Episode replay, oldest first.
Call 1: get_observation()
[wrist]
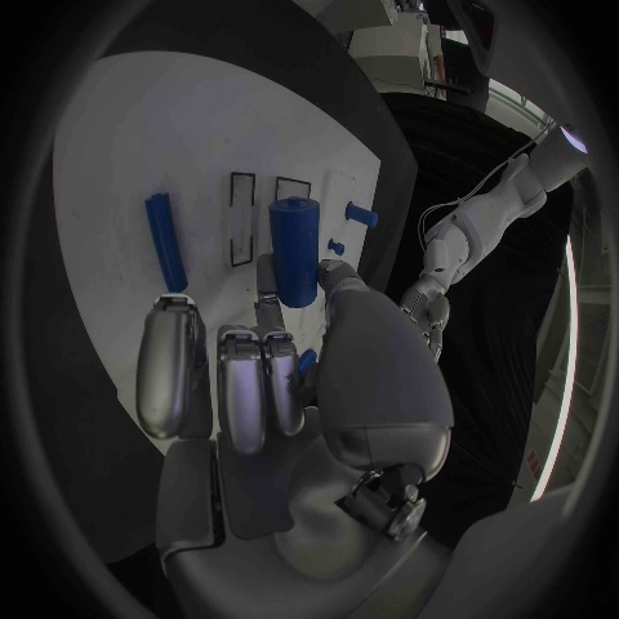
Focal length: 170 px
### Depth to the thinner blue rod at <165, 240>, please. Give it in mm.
81 mm

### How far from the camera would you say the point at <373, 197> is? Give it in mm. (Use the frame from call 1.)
289 mm

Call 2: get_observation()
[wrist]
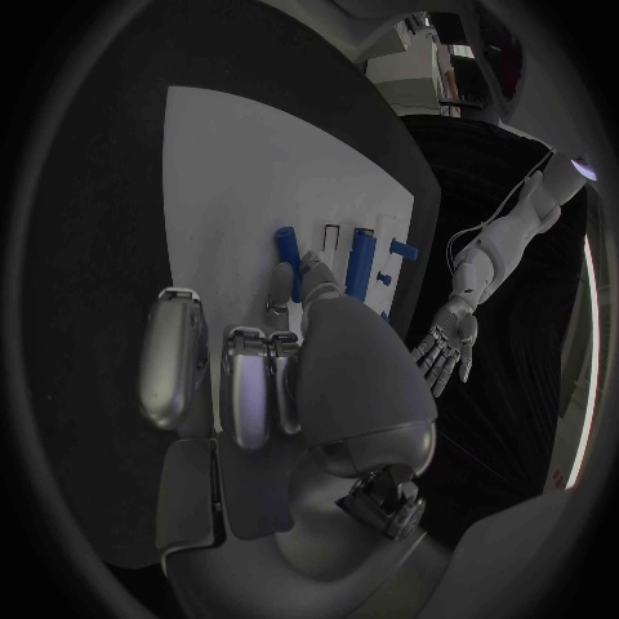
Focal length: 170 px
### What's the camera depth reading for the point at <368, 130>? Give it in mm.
161 mm

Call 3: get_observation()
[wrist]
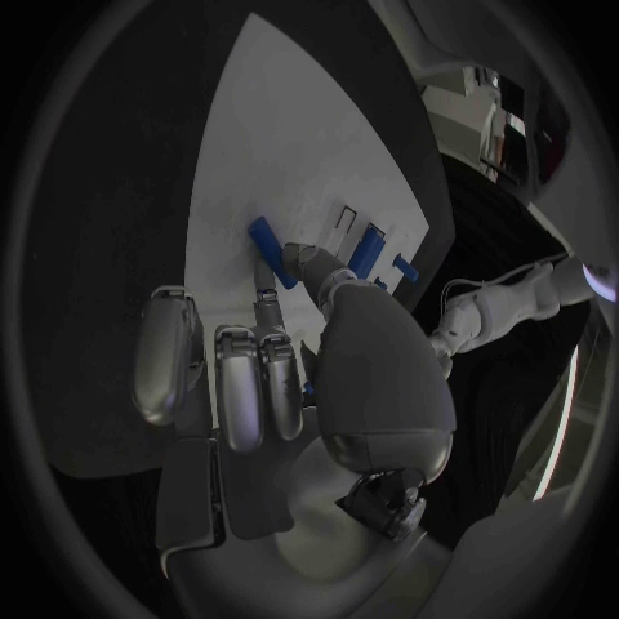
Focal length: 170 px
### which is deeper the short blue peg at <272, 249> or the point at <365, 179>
The point at <365, 179>

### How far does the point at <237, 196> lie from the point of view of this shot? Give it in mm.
104 mm

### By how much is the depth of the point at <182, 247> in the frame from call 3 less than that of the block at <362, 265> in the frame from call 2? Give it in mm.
73 mm

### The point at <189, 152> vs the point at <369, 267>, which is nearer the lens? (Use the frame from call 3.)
The point at <189, 152>

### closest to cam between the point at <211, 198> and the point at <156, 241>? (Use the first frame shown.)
The point at <156, 241>

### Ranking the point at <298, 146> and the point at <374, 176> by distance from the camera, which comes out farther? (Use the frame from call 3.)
The point at <374, 176>

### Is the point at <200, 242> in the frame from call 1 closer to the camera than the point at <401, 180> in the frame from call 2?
Yep

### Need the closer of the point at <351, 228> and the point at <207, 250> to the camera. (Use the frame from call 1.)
The point at <207, 250>

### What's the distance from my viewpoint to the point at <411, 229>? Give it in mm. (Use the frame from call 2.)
338 mm

